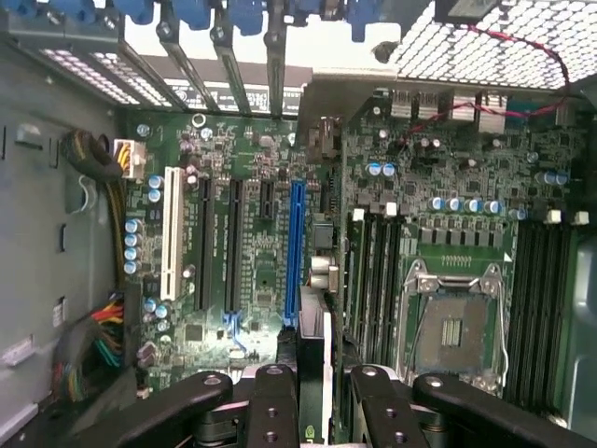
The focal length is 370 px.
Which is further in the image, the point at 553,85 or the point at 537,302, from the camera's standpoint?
the point at 537,302

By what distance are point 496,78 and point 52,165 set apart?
0.793 feet

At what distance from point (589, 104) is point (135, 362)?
335mm

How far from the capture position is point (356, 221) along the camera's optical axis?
24.0 centimetres

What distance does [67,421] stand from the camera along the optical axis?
0.548ft

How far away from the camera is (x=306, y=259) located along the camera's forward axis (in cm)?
25.3

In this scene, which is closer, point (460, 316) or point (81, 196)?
point (81, 196)

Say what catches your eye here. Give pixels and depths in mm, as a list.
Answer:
- processor socket (457, 330): 263 mm
- gpu (316, 341): 123 mm

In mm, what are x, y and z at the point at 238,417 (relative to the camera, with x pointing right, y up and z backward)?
(-15, -49, -94)

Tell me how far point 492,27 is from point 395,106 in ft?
0.293

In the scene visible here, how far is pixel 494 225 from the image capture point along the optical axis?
26.0 cm

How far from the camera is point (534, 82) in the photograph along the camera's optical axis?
0.687 feet

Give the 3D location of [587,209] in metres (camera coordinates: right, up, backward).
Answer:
(0.205, 0.013, -0.257)

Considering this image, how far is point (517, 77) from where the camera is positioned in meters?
0.202

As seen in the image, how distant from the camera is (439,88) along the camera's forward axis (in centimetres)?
22.4

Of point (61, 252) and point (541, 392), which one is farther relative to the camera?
point (541, 392)

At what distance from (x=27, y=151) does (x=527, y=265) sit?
1.013 ft

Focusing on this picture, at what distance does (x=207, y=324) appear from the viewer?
0.254 m
